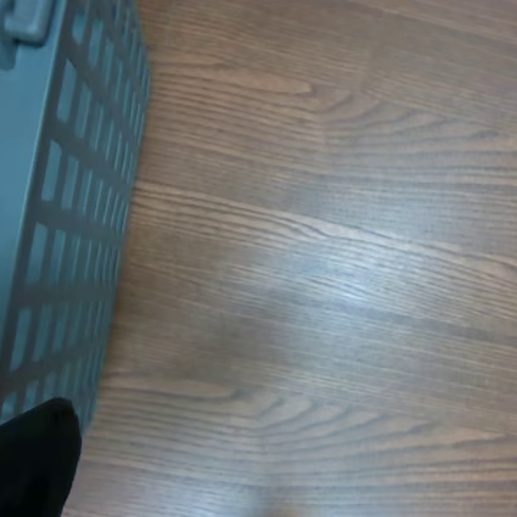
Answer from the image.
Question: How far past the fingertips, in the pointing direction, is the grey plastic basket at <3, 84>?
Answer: 3.9 in

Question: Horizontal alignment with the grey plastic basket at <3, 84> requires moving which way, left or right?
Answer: left

